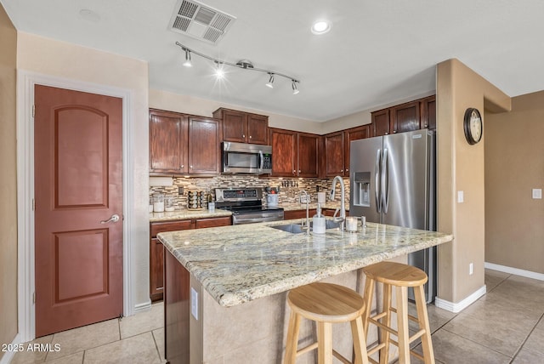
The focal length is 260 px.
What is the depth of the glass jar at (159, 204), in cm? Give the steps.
Endpoints: (158, 193), (159, 212)
Actual size ≈ 25.2 cm
Size in the image = √((159 − 158)² + (212 − 193)²) = 19 px
Depth = focal length × actual size / size in the image = 260 × 25.2 / 19 = 344.8 cm
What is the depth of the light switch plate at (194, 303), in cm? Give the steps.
Endpoints: (194, 288), (194, 318)
Actual size ≈ 14.0 cm
Size in the image = 318 − 288 = 30 px
Depth = focal length × actual size / size in the image = 260 × 14.0 / 30 = 121.3 cm
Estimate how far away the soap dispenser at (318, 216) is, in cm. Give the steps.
Endpoints: (319, 203), (318, 234)
Actual size ≈ 20.8 cm
Size in the image = √((319 − 318)² + (234 − 203)²) = 31 px
Depth = focal length × actual size / size in the image = 260 × 20.8 / 31 = 174.5 cm
